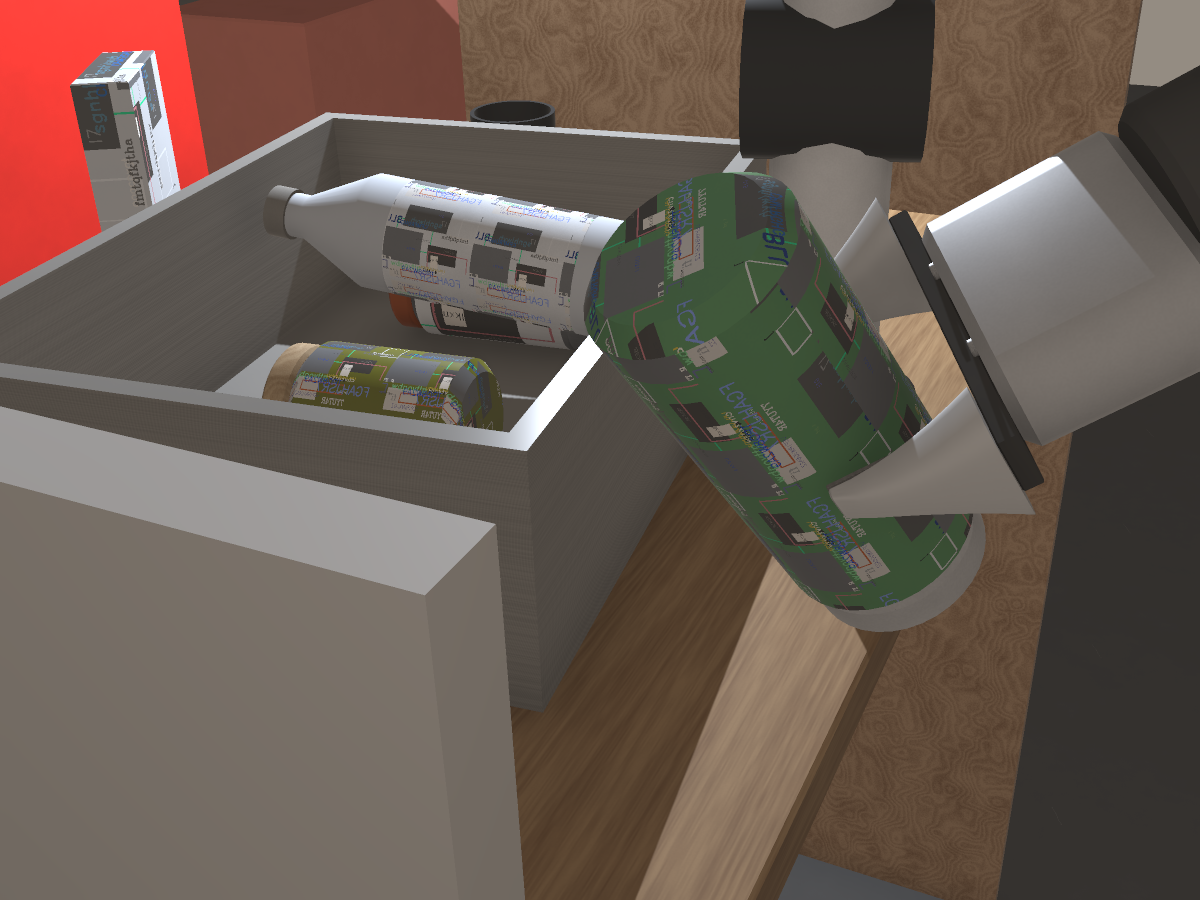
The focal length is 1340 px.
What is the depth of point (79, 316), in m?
0.673
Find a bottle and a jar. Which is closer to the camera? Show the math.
Bottle: pixel (451, 245), depth ≈ 73.7 cm
Jar: pixel (776, 389), depth ≈ 33.6 cm
Compare the depths: 33.6 < 73.7
Closer to the camera: jar
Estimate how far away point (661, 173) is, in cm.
82.8
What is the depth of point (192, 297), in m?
0.762
